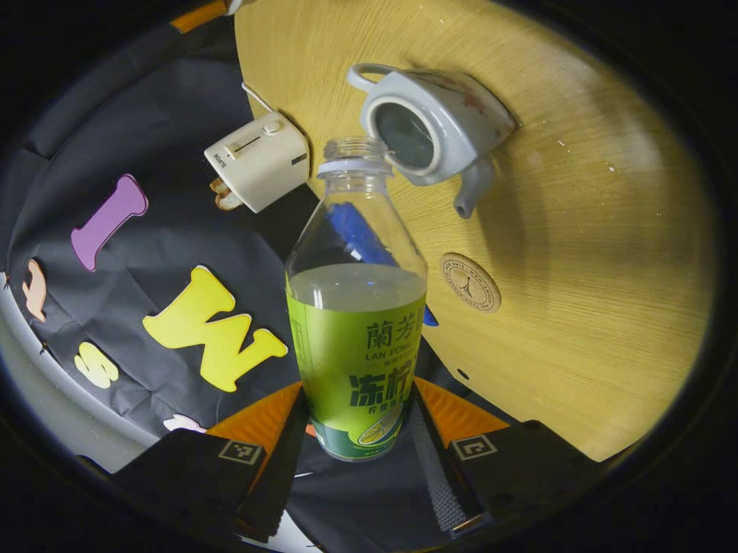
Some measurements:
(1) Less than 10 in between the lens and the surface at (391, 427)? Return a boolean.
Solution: True
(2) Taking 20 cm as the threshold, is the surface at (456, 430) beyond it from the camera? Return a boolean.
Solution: False
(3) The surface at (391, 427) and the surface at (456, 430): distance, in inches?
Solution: 1.8 in
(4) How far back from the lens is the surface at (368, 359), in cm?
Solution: 8.7 cm
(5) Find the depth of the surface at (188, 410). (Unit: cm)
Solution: 54.5 cm
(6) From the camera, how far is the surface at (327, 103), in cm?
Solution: 22.9 cm
